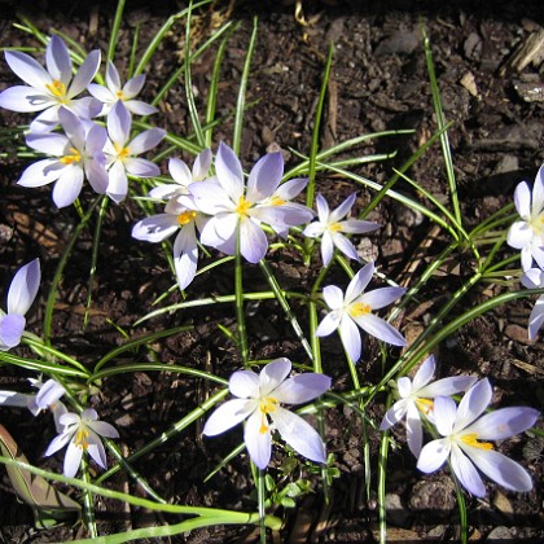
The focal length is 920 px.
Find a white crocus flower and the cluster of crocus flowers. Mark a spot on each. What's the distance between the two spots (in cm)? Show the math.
White crocus flower: at (271, 411), depth ≈ 35.8 cm
Cluster of crocus flowers: at (79, 124), depth ≈ 36.8 cm
Gap across the image ≈ 13.6 cm
Depth gap = 36.8 − 35.8 = 1.0 cm
Total distance = √(gap across the image² + depth gap²) = √(13.6² + 1.0²) = 13.6 cm
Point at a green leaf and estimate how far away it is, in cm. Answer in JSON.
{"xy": [35, 486], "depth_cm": 41.0}
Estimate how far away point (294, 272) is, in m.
0.45
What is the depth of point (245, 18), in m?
0.52
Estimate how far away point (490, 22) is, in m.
0.50
